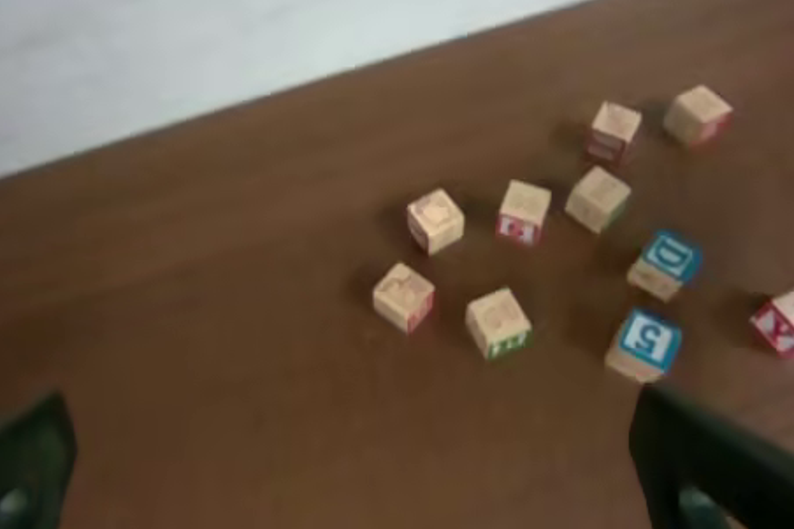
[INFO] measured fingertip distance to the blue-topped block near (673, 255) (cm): 35
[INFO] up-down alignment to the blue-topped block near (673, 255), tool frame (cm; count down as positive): 12
